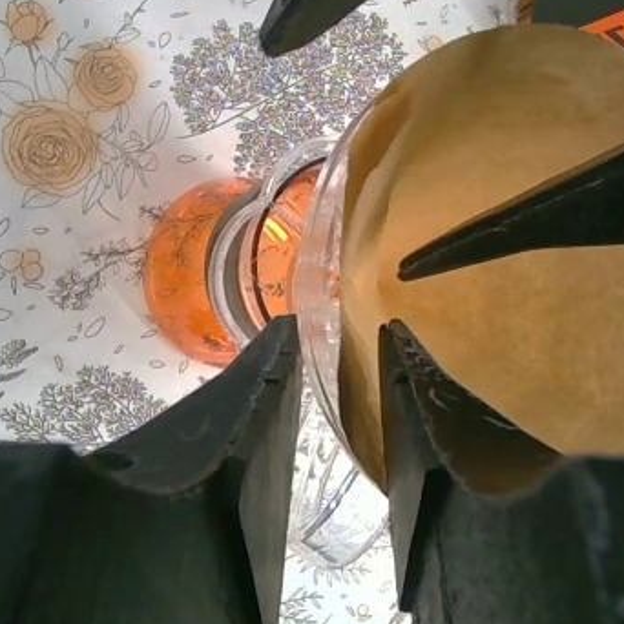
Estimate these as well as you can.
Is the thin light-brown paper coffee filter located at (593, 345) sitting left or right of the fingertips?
right
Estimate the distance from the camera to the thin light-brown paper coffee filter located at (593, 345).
~6.7 inches
